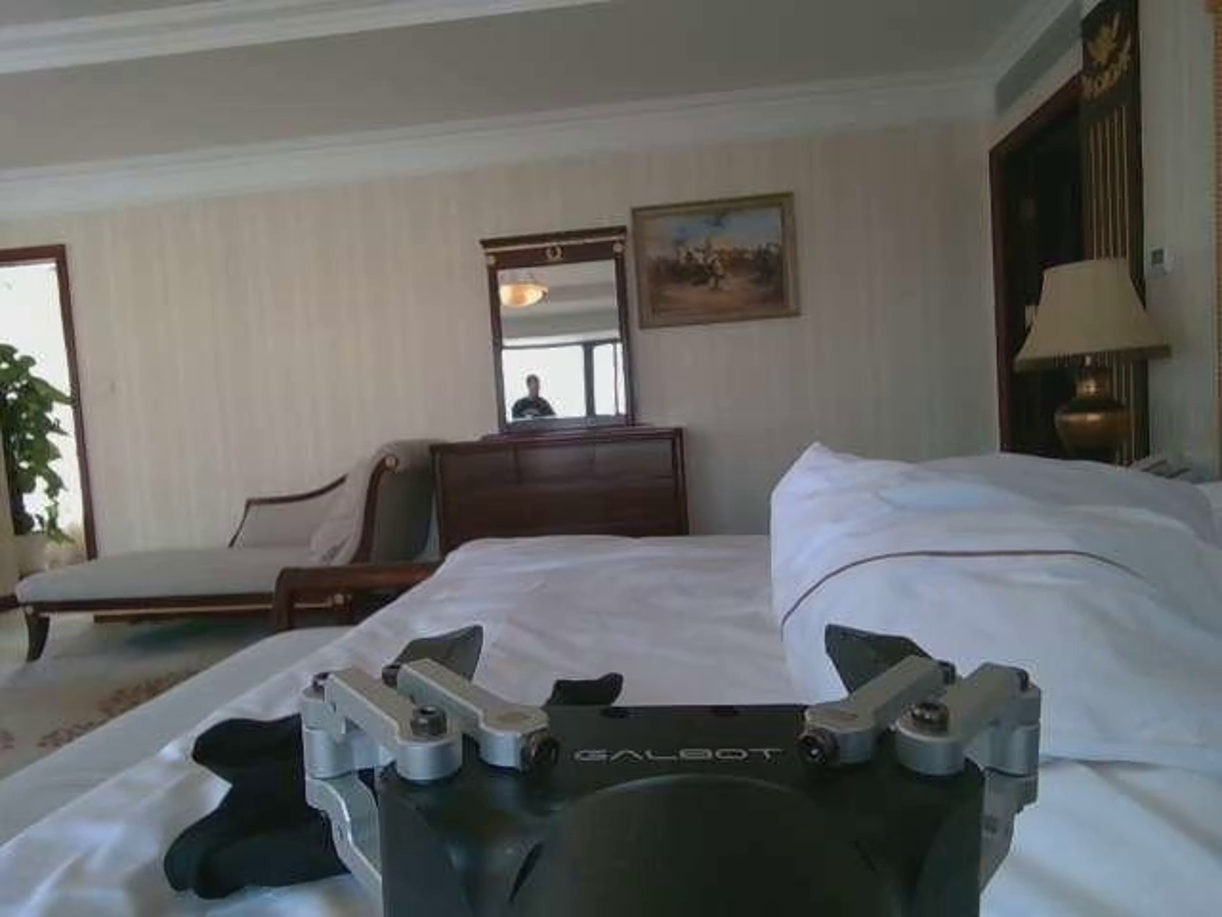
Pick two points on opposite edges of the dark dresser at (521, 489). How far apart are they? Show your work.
Actual size ≈ 112.1 cm
Opposite edges: (436, 497), (681, 477)
Apparent size = √((681 − 436)² + (497 − 477)²) = 246 px
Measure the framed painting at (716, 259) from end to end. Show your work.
Actual size ≈ 77.8 cm
Opposite edges: (637, 266), (795, 254)
Apparent size = √((795 − 637)² + (266 − 254)²) = 158 px
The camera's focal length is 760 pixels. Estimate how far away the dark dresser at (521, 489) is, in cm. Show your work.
Depth = focal length × actual size / apparent size = 760 × 112.1 / 246 = 346.3 cm
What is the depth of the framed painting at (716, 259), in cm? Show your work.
Depth = focal length × actual size / apparent size = 760 × 77.8 / 158 = 374.2 cm
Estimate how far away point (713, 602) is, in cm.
117.2
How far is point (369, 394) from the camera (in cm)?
392.4
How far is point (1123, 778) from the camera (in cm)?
38.1
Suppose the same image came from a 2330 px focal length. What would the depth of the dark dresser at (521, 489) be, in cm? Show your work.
Depth = focal length × actual size / apparent size = 2330 × 112.1 / 246 = 1061.8 cm
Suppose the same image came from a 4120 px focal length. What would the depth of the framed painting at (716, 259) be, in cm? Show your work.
Depth = focal length × actual size / apparent size = 4120 × 77.8 / 158 = 2028.7 cm
